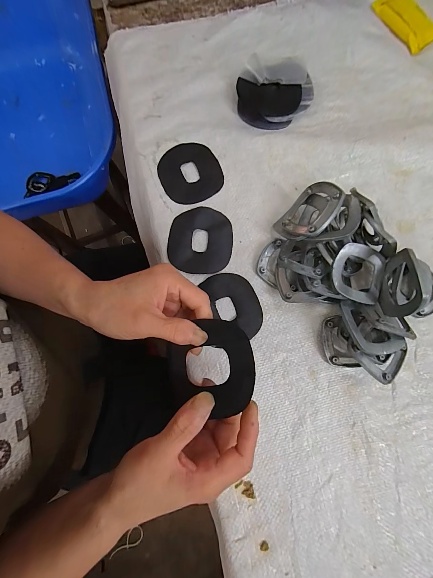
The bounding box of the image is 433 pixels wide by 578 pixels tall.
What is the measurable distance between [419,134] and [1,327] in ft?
1.655

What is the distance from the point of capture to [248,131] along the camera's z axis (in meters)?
0.343

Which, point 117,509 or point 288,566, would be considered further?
point 288,566

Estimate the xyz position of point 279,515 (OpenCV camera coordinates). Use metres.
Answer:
(0.063, 0.225, 0.252)

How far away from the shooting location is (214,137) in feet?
1.112

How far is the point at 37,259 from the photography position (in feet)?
0.763

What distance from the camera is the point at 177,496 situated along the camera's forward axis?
17.5cm

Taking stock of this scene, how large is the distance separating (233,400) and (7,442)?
7.10 inches

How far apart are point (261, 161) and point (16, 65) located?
795 millimetres

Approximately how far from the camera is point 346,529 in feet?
0.824

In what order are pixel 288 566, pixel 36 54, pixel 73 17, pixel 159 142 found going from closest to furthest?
pixel 288 566 < pixel 159 142 < pixel 73 17 < pixel 36 54

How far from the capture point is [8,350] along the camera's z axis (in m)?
0.212

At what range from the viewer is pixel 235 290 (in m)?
0.298

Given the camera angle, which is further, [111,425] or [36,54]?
[36,54]

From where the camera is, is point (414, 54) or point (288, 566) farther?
point (414, 54)

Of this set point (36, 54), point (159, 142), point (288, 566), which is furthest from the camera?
point (36, 54)

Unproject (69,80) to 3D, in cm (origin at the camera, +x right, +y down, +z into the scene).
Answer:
(-37.6, -53.3, 65.7)

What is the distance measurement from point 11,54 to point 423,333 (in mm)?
1081

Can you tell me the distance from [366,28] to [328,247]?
0.361m

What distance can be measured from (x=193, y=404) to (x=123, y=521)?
94 millimetres

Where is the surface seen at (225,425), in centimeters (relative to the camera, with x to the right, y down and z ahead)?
(0.7, 11.5, 21.5)

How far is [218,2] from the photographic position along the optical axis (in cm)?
39.7

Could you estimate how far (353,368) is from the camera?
281 millimetres
